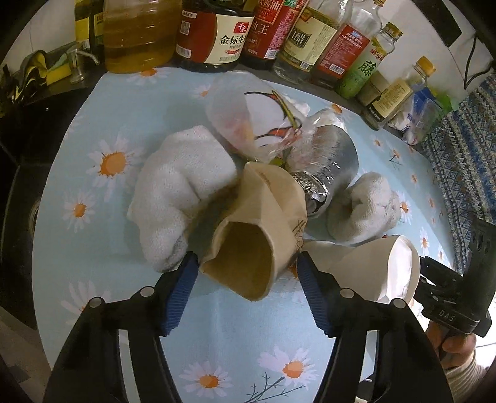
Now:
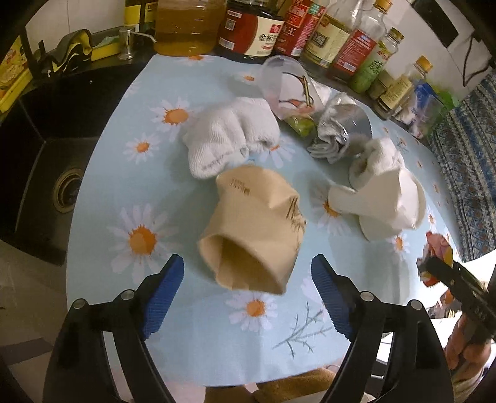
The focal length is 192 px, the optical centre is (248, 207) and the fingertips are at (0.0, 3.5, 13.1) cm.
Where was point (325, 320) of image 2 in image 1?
[288, 384]
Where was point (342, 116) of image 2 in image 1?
[324, 153]
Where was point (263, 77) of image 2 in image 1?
[215, 104]
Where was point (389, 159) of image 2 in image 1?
[380, 211]
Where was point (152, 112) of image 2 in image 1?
[89, 160]
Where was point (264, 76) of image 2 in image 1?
[216, 102]
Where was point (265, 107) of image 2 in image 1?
[218, 148]
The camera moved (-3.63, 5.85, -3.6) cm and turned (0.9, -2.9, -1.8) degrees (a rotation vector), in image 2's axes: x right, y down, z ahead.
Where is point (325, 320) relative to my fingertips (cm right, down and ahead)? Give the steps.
Match in image 1: (288, 384)
Lens distortion: too large to triangulate
Depth ~ 14.7 cm
Right of the camera ~ 7.3 cm
Down from the camera ~ 10.7 cm
From the fingertips = (right, down, depth) - fingertips = (7.3, 10.7, 14.7) - (0.0, 3.5, 13.1) = (7.3, 7.2, 1.6) cm
Between the fingers? no
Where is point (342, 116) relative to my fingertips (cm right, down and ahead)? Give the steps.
Match in image 1: (324, 153)
Lens distortion: too large to triangulate
Depth ~ 17.6 cm
Right of the camera ~ 10.3 cm
Down from the camera ~ -10.0 cm
From the fingertips = (right, down, depth) - fingertips = (10.3, -10.0, 17.6) - (0.0, 3.5, 13.1) = (10.3, -13.5, 4.5) cm
Between the fingers? no
